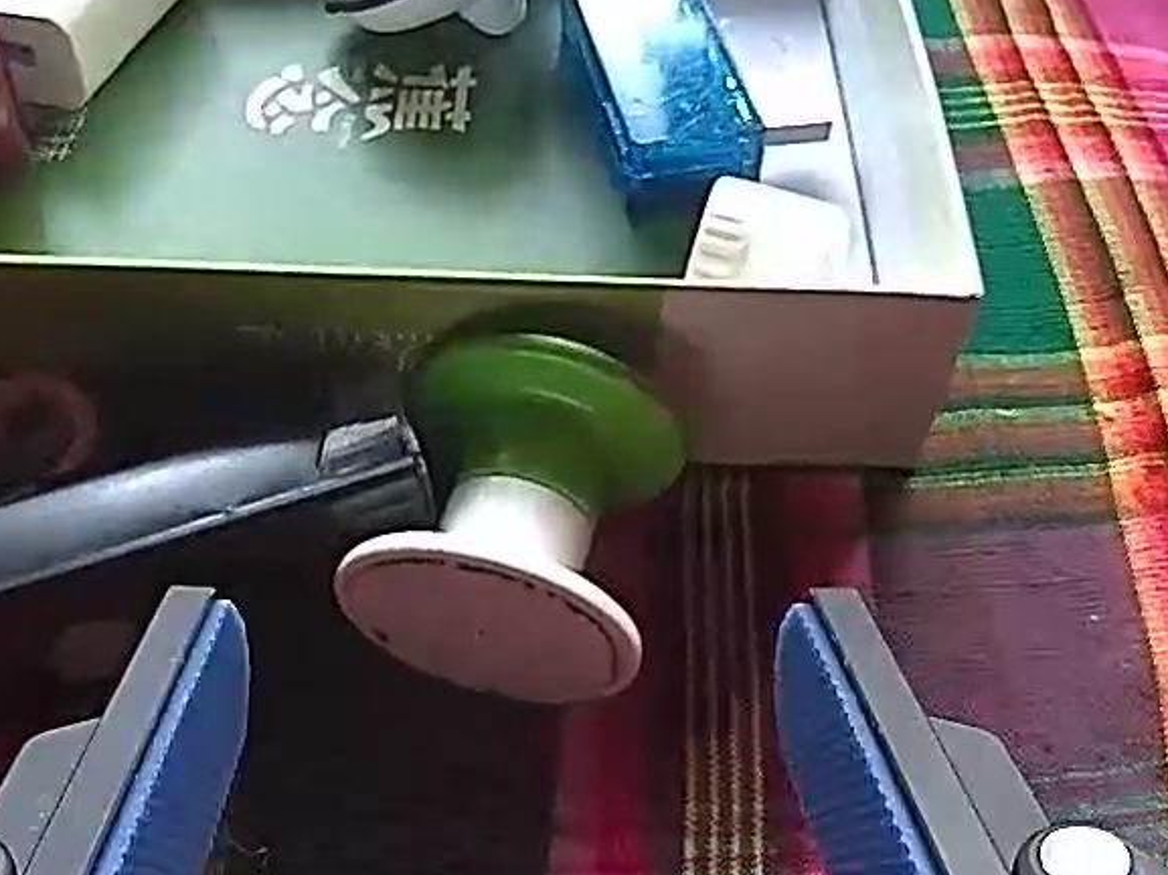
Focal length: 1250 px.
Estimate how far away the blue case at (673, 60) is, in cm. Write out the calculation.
Actual span ≈ 2.4 cm
Endpoints: (587, 96), (724, 40)
Span in pixels = sqrt((724 - 587)^2 + (96 - 40)^2) = 148 px
Distance = focal length * actual span / span in pixels = 1250 * 2.4 / 148 = 20.3 cm
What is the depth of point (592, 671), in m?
0.130
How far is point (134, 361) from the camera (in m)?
0.151
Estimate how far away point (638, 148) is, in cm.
18.4
